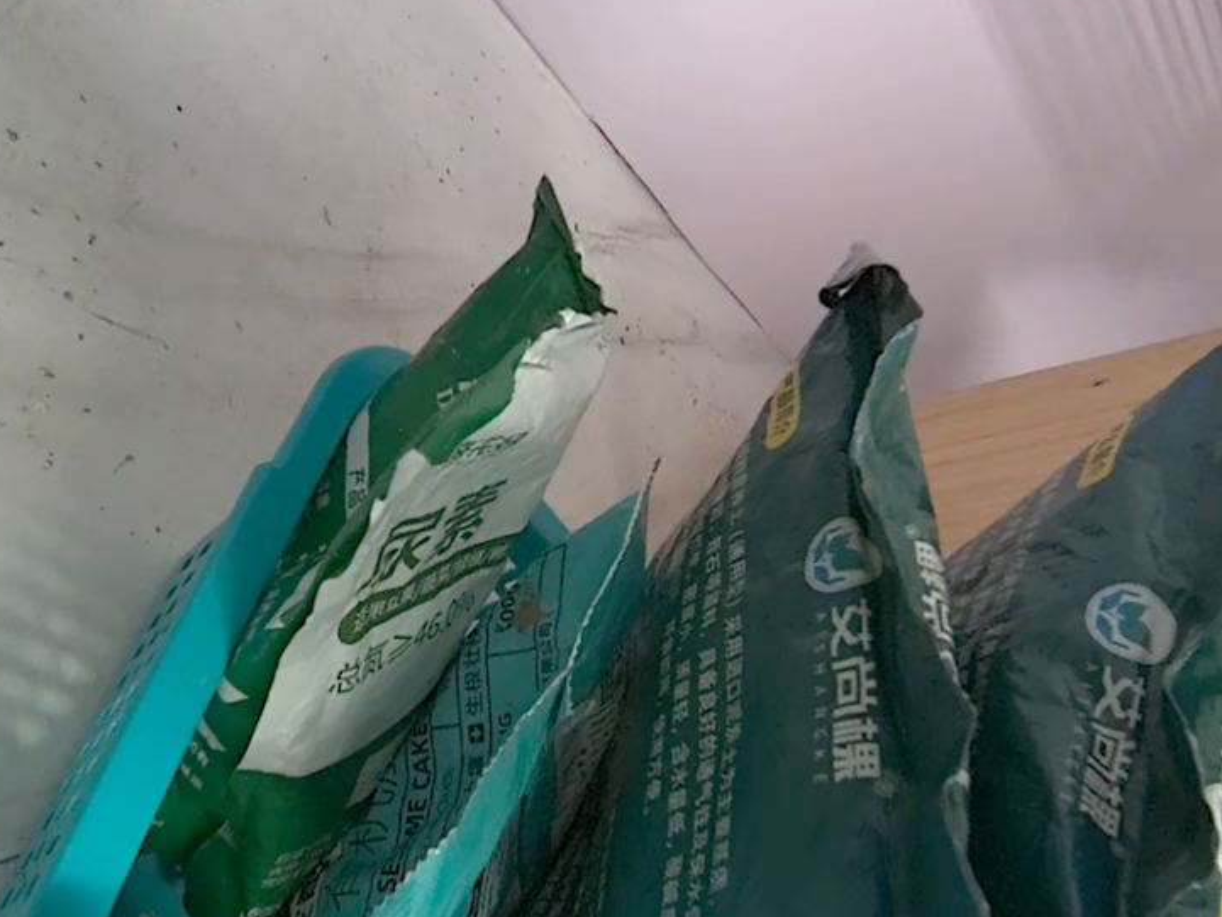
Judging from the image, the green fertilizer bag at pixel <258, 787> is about 0.207 m long.
